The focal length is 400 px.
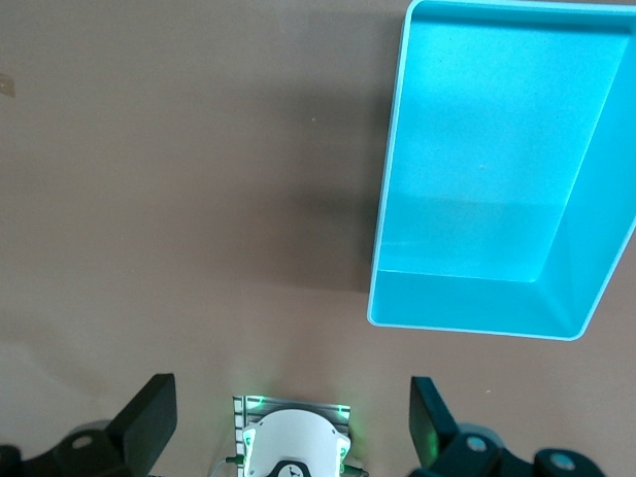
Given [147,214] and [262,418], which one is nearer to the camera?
[147,214]

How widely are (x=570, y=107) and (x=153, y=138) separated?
0.464 m

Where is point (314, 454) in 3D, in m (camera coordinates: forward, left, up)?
(0.613, 0.005, -0.336)

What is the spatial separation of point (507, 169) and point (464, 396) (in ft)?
1.240

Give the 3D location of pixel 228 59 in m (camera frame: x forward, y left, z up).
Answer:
(0.420, 0.094, 0.189)

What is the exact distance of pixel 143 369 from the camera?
25.86 inches

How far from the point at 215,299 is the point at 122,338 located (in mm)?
183

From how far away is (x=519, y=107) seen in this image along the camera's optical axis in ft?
1.381

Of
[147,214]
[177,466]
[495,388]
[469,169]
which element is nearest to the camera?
[469,169]

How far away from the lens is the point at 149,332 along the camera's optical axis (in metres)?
0.616

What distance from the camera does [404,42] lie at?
31.2cm

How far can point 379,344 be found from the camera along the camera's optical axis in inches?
23.37

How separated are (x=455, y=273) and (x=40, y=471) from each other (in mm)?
492

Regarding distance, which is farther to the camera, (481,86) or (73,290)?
(73,290)

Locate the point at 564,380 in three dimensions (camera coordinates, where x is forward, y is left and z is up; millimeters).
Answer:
(602, -379, -219)

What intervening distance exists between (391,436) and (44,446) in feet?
2.215

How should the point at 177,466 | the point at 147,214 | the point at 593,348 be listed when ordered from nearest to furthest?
the point at 147,214 → the point at 593,348 → the point at 177,466

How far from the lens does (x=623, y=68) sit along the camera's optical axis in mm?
390

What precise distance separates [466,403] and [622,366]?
23.3 centimetres

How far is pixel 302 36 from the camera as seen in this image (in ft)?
1.329

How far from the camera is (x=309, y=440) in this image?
62.5 centimetres

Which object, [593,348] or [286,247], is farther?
[593,348]

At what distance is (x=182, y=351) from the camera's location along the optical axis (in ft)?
2.069
